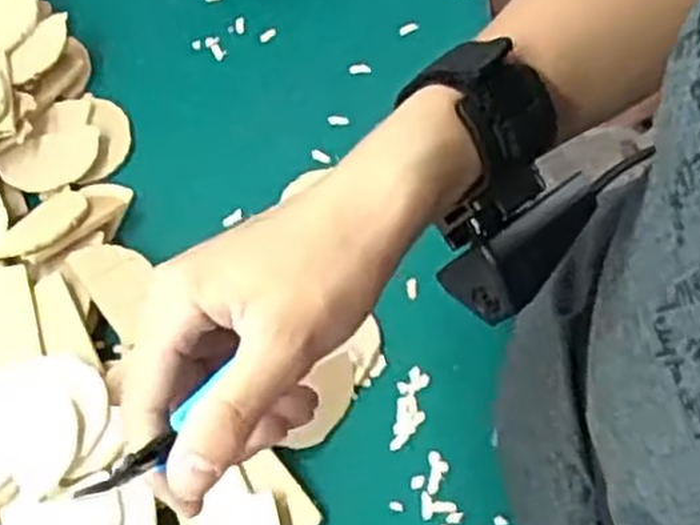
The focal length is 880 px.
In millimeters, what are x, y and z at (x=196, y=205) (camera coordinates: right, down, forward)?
(-102, -38, 578)

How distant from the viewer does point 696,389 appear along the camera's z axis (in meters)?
0.254

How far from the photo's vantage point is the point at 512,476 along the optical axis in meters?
0.421

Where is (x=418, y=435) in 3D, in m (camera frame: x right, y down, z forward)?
(0.038, 0.098, 0.513)

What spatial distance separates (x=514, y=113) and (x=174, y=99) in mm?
356

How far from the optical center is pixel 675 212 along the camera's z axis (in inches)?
9.90

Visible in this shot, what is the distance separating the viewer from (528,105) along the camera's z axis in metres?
0.323

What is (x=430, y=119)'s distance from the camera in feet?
1.013

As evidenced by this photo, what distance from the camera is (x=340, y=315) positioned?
27.7 centimetres

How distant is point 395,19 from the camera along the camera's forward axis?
2.097ft

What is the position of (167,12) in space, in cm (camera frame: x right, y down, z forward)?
(-13.5, -18.5, 63.8)

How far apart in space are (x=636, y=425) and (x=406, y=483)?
236mm

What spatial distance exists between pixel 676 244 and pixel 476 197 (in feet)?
0.296

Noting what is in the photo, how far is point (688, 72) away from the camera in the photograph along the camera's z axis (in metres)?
0.233

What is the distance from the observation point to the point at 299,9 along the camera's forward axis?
0.644 meters

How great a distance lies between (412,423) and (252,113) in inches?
9.56

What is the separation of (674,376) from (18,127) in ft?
1.444

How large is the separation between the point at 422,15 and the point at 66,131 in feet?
0.872
